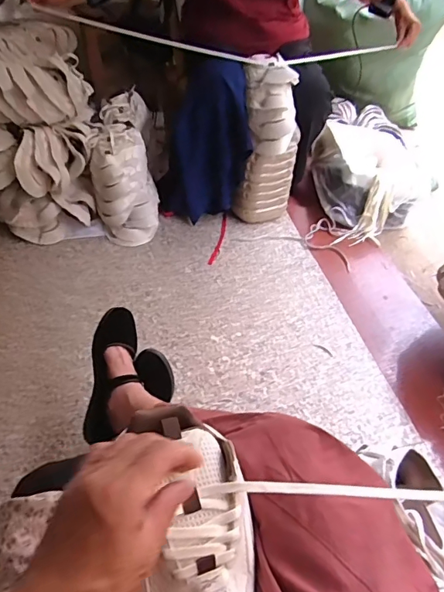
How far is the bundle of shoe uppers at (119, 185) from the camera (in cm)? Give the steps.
Edge pixels: (112, 125), (136, 246)
Real size ≈ 36.2 cm
Apparent size = √((136 − 112)² + (246 − 125)²) = 123 px
Focal length ≈ 460 px
Distance = focal length × real size ÷ apparent size = 460 × 36.2 ÷ 123 = 135.4 cm
